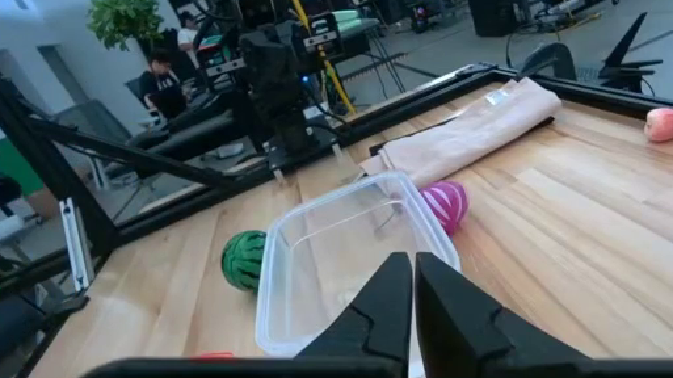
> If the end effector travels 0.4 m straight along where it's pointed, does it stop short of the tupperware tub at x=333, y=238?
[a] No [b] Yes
a
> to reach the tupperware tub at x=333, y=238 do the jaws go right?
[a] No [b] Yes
a
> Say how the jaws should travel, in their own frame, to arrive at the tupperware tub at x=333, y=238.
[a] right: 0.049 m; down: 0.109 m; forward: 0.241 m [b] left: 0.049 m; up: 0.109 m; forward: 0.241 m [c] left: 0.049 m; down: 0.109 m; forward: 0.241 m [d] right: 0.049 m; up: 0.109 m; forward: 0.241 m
c
